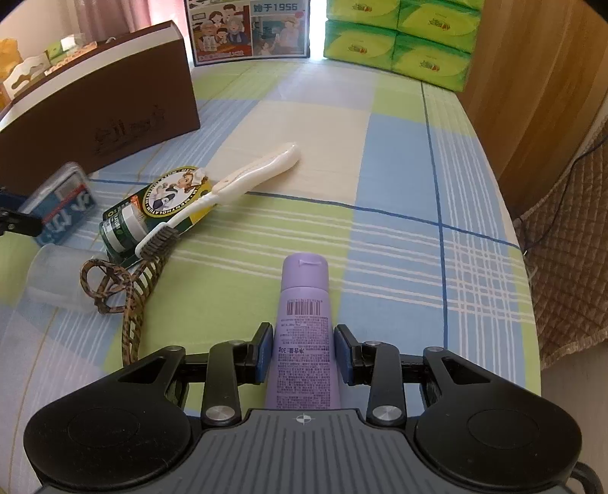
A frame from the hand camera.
I'd like to know how much farther the spot at pixel 332,216 is than the spot at pixel 246,394 from where the camera is. Measure in m. Leave out the unit. 0.079
I'd like to know how much farther the spot at pixel 334,61 is than the spot at pixel 387,29 from where the camera is. Measure in m. Leave out the unit. 0.084
I'd like to know how much farther the spot at pixel 475,341 is than the spot at pixel 491,407 from where the camera is. Measure in m. Leave out the unit. 0.117
Estimate, in the real 3D scene, the distance from the spot at pixel 387,29 to the spot at pixel 334,61. Measure in m. Leave out the unit. 0.122
Estimate the distance that separates the spot at pixel 246,394 and the spot at pixel 194,329. Measure in m. Leave out the unit. 0.056
What's the distance to the spot at pixel 194,329 from the camera position? Measure in m. Leave out the unit. 0.171
